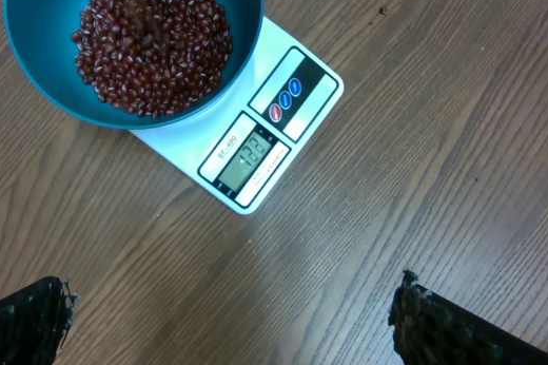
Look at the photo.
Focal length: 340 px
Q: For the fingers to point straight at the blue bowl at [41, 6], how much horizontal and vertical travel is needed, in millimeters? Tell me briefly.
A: 139 millimetres to the left and 74 millimetres up, roughly.
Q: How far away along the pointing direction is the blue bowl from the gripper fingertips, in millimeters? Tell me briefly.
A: 203 millimetres in the pointing direction.
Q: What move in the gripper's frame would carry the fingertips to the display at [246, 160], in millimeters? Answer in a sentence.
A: Using the gripper's own axes, the move from the fingertips to the display at [246, 160] is 11 millimetres to the right, 48 millimetres down and 204 millimetres forward.
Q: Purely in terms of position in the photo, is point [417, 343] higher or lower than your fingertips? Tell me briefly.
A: Point [417, 343] is lower in the photo.
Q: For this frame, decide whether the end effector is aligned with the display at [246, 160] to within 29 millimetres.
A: No.
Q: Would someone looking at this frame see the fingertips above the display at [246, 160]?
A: No.
